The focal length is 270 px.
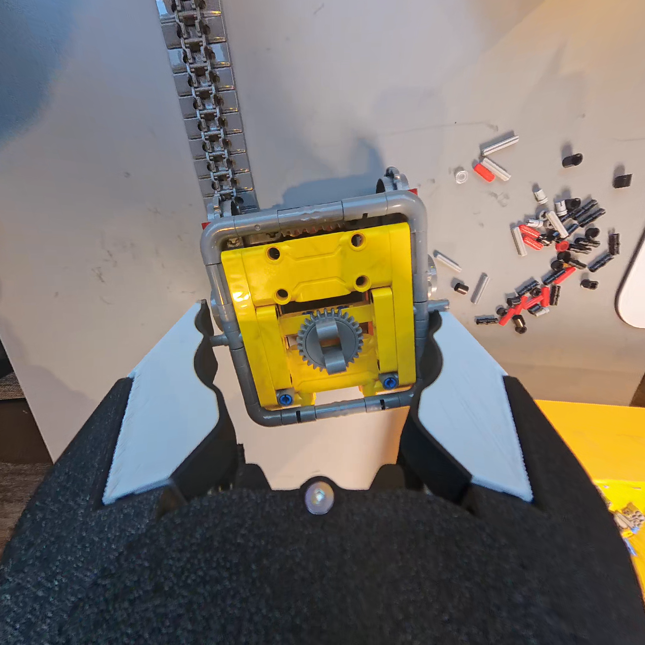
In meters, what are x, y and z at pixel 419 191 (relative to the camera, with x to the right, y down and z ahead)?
(0.071, -0.096, 0.199)

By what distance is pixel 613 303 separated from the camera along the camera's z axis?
0.23 metres

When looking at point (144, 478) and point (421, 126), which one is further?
point (421, 126)

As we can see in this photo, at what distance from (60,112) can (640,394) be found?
20.66 inches

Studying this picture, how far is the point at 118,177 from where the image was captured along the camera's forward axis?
19.7cm

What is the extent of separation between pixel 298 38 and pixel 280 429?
1.003 ft

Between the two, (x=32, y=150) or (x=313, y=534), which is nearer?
(x=313, y=534)

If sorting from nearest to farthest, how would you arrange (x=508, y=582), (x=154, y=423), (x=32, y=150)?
1. (x=508, y=582)
2. (x=154, y=423)
3. (x=32, y=150)

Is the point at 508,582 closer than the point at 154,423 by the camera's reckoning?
Yes

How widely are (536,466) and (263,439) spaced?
257mm

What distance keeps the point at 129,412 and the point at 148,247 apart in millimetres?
185

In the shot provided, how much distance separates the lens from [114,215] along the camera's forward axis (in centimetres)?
20.6

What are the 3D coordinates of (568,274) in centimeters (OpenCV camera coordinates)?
(19.4, -3.8, 21.3)

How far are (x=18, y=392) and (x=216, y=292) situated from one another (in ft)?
1.60

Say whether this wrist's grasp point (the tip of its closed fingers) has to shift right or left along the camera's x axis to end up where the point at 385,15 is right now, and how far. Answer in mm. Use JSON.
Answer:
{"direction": "right", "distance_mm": 39}

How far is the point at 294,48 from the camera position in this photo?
0.562 feet

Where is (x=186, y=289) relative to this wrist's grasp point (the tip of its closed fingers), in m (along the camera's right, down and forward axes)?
(-0.113, -0.013, 0.072)

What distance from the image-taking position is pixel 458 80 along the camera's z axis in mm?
176

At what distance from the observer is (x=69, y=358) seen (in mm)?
247

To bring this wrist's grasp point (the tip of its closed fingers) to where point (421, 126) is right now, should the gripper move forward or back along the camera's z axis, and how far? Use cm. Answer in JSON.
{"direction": "forward", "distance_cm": 3.2}

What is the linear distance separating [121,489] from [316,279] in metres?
0.08

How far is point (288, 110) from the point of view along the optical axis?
0.18 meters

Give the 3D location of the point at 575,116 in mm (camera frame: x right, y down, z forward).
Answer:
(170, -138, 182)

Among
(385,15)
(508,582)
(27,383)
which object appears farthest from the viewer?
(27,383)

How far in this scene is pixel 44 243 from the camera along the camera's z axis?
21.3 centimetres

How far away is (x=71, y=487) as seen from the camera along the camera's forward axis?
0.185ft

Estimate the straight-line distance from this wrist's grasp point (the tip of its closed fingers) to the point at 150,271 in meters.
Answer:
0.16
